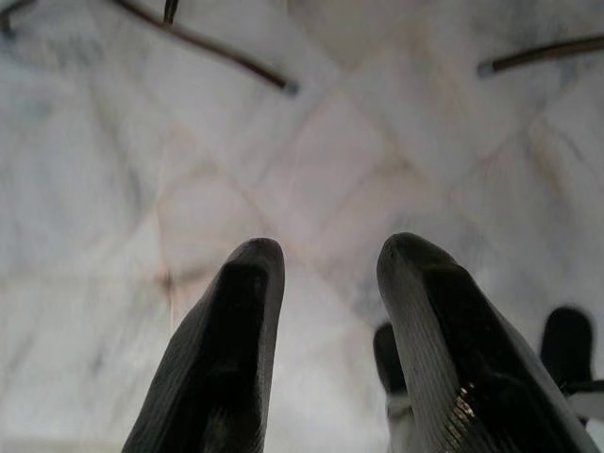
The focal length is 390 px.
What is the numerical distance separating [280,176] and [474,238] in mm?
348

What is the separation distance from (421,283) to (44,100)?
97.5cm

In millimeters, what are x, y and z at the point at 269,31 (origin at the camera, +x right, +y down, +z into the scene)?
(-70, -387, 766)

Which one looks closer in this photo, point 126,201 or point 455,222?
point 455,222

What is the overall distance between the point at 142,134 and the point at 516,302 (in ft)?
2.451

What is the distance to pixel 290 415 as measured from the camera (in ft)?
2.174

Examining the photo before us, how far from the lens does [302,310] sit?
0.669m

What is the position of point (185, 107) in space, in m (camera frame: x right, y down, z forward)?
(-0.235, -0.235, 0.761)

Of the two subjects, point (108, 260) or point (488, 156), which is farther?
point (108, 260)

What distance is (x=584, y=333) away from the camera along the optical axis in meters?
0.601

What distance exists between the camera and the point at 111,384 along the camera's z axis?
0.716 m

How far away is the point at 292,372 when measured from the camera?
0.663 metres

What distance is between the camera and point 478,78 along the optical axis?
2.293ft

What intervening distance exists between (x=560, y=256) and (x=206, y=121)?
66.6cm

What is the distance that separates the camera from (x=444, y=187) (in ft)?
2.164

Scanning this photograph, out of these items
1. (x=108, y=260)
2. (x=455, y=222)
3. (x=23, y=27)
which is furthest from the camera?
(x=23, y=27)

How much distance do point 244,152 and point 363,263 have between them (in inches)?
11.67

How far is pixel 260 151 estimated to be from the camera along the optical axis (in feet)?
2.334

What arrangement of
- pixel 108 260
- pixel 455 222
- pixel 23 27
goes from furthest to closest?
pixel 23 27 > pixel 108 260 > pixel 455 222

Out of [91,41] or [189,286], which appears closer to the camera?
[189,286]

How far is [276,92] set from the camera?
2.393ft

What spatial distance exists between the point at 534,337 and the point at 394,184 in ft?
1.095

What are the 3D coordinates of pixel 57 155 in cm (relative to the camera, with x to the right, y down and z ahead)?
(-51.3, -14.8, 79.9)
